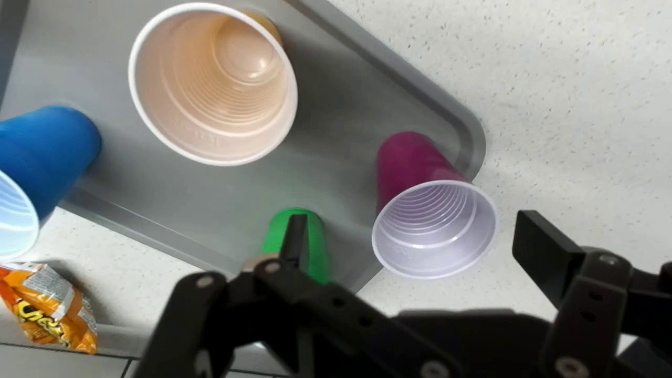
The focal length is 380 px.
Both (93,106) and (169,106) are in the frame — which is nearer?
(169,106)

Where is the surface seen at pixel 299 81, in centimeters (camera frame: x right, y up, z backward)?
(-3.5, 9.0, -33.5)

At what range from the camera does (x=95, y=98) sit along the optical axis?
0.335 meters

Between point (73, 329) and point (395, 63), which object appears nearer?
point (395, 63)

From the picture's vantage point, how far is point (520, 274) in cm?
47.9

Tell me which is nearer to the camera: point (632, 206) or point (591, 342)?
point (591, 342)

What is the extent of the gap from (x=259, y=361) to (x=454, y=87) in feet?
1.507

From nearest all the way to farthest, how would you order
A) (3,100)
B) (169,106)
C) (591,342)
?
(591,342) < (169,106) < (3,100)

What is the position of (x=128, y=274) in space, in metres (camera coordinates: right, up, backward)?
(-0.250, -0.106, -0.454)

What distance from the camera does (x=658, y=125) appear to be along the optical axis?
373 mm

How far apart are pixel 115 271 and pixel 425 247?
362 millimetres

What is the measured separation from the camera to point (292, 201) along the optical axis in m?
0.405

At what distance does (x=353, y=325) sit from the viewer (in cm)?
8.2

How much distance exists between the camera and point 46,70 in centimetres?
32.0

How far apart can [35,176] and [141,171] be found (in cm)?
11.6

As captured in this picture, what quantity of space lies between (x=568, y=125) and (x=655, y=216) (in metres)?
0.179

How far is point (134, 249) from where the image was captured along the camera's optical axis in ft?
1.427

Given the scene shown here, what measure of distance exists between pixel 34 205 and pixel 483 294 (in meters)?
0.476

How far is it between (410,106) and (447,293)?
26.6 cm

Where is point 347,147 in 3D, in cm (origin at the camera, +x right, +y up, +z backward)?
(0.8, 3.6, -37.2)

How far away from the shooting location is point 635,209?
428 millimetres

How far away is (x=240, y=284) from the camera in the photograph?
4.50 inches

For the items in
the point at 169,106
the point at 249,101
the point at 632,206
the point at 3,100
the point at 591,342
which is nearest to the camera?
the point at 591,342
